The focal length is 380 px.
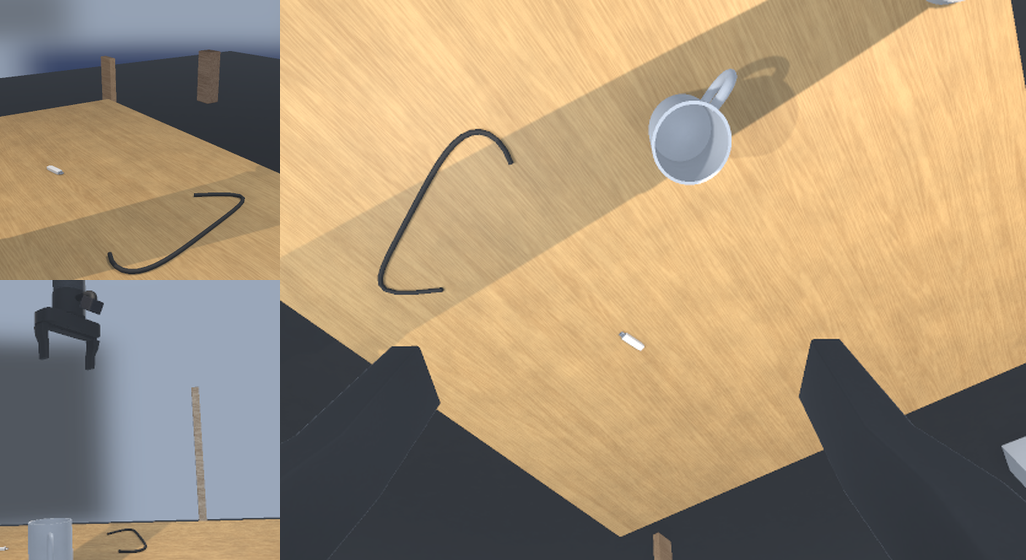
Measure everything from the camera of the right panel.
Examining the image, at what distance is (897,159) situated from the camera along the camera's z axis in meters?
0.466

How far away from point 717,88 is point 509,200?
0.895 ft

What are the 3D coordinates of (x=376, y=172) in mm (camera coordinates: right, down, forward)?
(-327, -126, 448)

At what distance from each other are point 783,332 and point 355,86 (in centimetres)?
62.0

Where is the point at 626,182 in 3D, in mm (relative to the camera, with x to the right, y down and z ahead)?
(-33, -119, 466)

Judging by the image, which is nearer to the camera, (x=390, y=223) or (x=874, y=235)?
(x=390, y=223)

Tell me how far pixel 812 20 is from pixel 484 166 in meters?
0.390

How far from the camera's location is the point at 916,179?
1.571 ft

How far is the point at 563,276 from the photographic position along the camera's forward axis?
525mm

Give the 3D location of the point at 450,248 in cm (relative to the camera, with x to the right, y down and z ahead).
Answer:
(-26.5, -4.1, 49.8)

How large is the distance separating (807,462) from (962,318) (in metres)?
1.455

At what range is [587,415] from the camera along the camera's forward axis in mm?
659

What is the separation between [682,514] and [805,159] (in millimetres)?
2007

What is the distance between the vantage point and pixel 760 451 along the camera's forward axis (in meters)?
0.724

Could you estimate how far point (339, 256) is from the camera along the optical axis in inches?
19.60

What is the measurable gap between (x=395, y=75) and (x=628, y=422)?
58.7 centimetres

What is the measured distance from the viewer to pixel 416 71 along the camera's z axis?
40.1cm

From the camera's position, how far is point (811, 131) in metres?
0.447

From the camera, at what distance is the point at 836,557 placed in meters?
2.224

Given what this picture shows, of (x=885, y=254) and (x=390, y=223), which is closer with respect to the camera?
(x=390, y=223)
